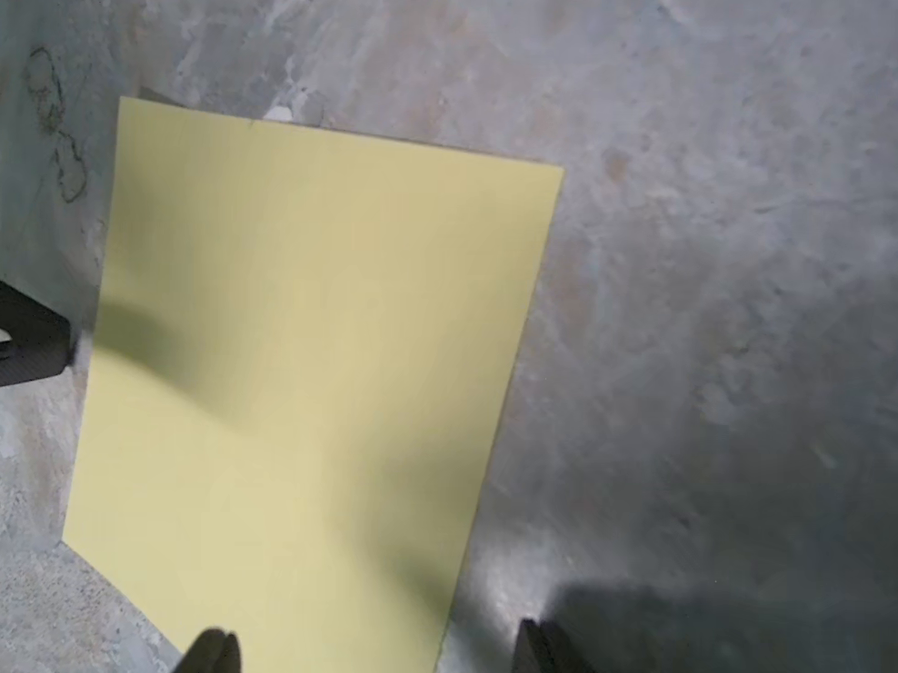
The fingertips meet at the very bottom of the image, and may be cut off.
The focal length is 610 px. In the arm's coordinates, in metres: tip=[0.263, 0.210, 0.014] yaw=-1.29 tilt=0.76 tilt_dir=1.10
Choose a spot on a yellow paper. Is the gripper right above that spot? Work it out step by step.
Yellow paper: at (324, 268)
Spot straight below the gripper: (420, 633)
Error right in the image ≈ -0.022 m
Error up in the image ≈ 0.061 m
Image right, in the arm's axes = (cos(yaw), sin(yaw)) = (cos(-1.29), sin(-1.29)) = (0.277, -0.961)
Image up, in the arm's axes = (-sin(yaw), cos(yaw)) = (0.961, 0.277)
Move = error right × image right + error up × image up = -0.022 × (0.277, -0.961) + 0.061 × (0.961, 0.277) = (0.053, 0.038) m
Target = tip + move = (0.263, 0.210) + (0.053, 0.038) = (0.316, 0.248) m
Length of the move = √(0.053² + 0.038²) = 0.065 m
Lined up (within 0.02 m)? 0.065 ≥ 0.02, so no
